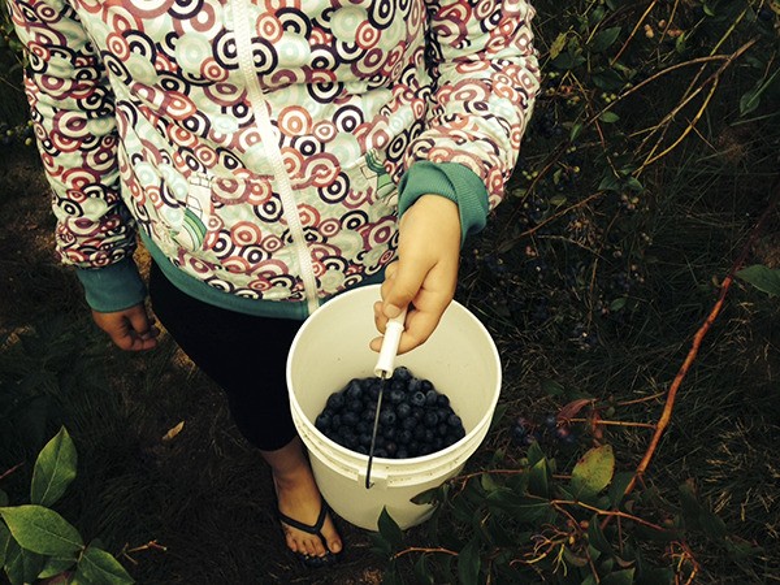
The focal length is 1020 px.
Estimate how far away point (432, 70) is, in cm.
103.1
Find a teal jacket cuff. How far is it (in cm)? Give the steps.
Pixel: (449, 189)
Edge pixels: (404, 173), (489, 209)
Span in pixels = √((489 − 404)² + (209 − 173)²) = 92 px
Physical span ≈ 8.4 cm
Depth = focal length × physical span ÷ span in pixels = 1020 × 8.4 ÷ 92 = 93.1 cm
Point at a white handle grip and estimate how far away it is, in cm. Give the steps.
Pixel: (390, 346)
Edge pixels: (381, 377), (404, 308)
Span in pixels = √((404 − 381)² + (377 − 308)²) = 73 px
Physical span ≈ 6.6 cm
Depth = focal length × physical span ÷ span in pixels = 1020 × 6.6 ÷ 73 = 92.2 cm
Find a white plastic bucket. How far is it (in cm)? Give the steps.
Pixel: (352, 358)
Edge pixels: (360, 527), (378, 287)
Span in pixels = √((378 − 360)² + (527 − 287)²) = 241 px
Physical span ≈ 27.2 cm
Depth = focal length × physical span ÷ span in pixels = 1020 × 27.2 ÷ 241 = 115.1 cm
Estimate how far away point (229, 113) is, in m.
0.926
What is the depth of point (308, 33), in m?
0.889
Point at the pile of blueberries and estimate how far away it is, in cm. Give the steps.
Pixel: (398, 416)
Edge pixels: (320, 414), (462, 421)
Span in pixels = √((462 − 320)² + (421 − 414)²) = 142 px
Physical span ≈ 17.0 cm
Depth = focal length × physical span ÷ span in pixels = 1020 × 17.0 ÷ 142 = 122.1 cm
